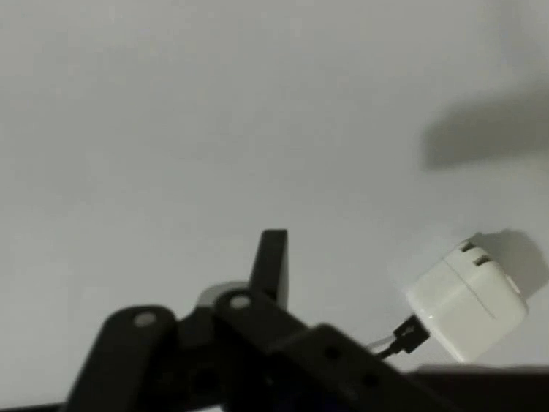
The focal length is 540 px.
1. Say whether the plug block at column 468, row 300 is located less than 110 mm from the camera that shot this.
no
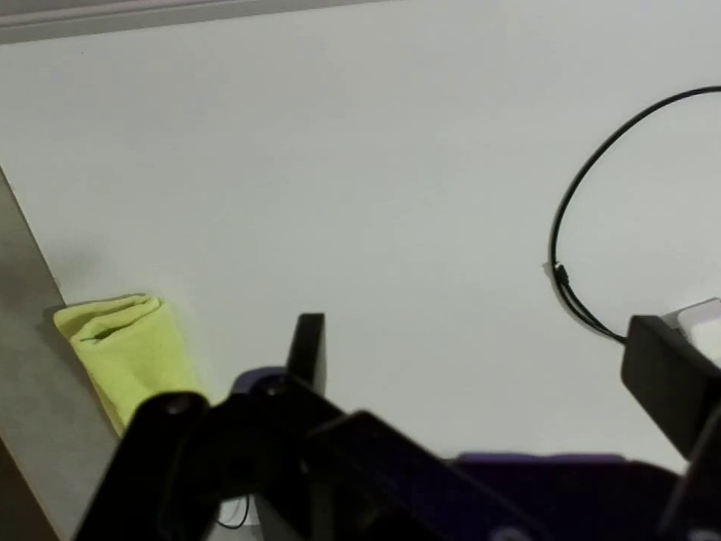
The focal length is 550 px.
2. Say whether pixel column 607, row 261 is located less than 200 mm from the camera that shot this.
no
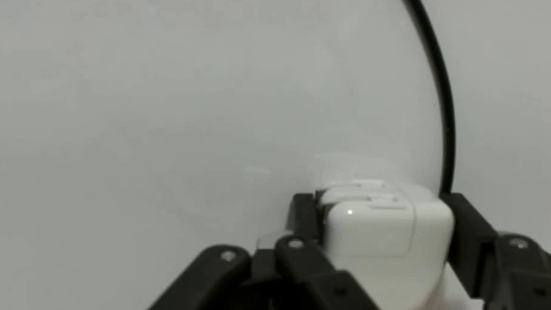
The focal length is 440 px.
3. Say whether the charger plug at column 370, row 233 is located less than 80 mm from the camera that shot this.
no
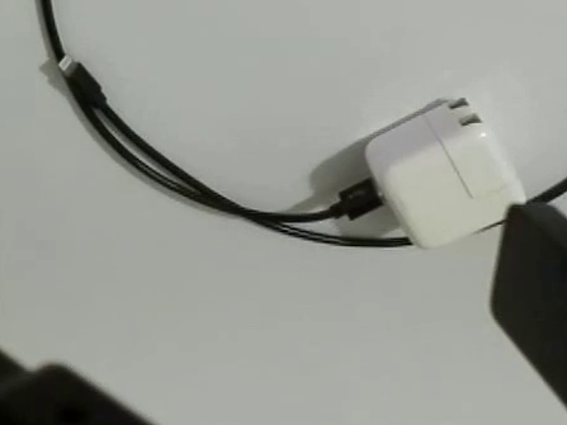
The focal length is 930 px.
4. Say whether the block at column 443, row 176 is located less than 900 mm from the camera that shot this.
yes
